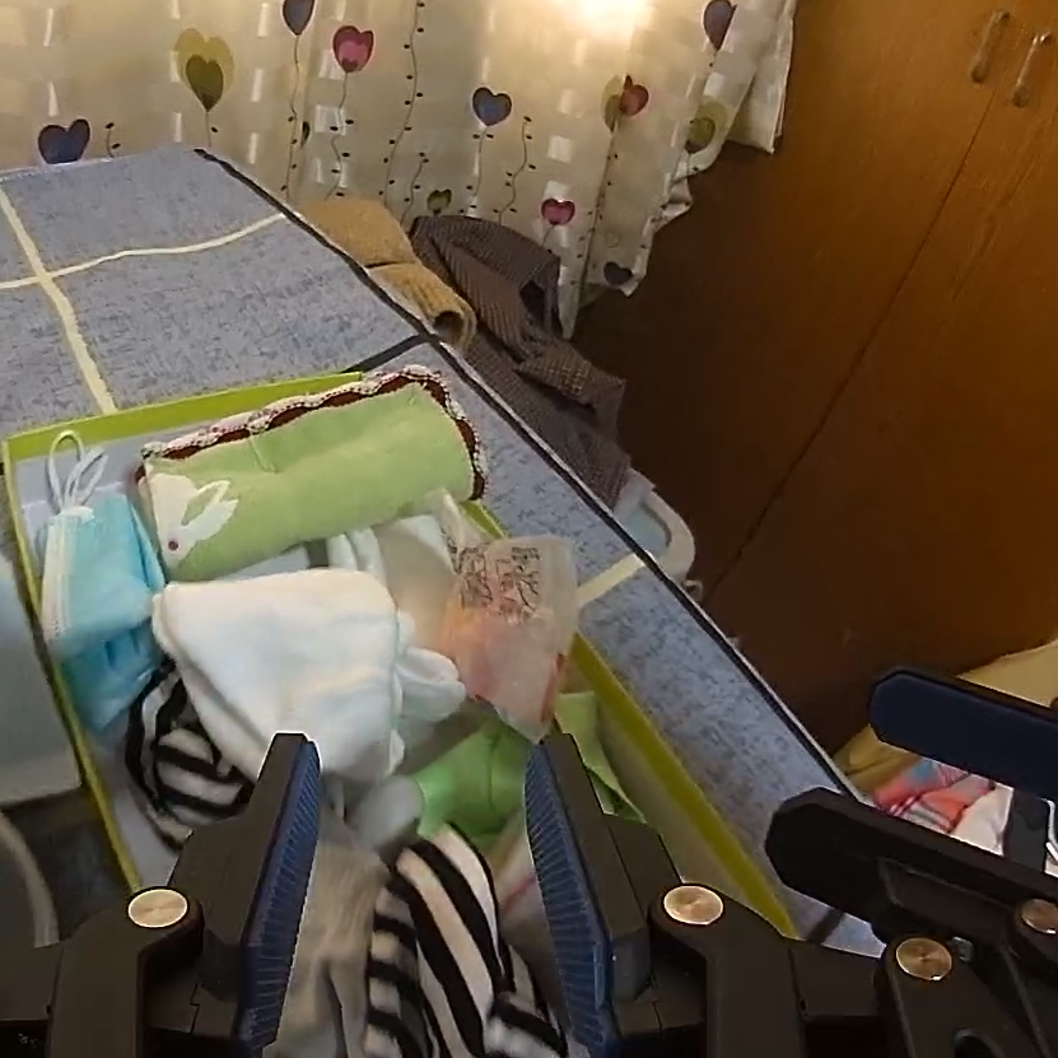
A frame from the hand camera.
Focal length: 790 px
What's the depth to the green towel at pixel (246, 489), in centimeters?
25.4 cm

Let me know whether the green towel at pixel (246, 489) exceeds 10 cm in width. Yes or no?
no

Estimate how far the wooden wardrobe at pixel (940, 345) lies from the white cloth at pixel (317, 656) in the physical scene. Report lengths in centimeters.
86.0 cm

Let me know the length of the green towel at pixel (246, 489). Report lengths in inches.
4.4 in

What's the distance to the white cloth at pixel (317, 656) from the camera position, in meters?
0.179 m

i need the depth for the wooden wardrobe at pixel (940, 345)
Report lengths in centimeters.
71.6 cm

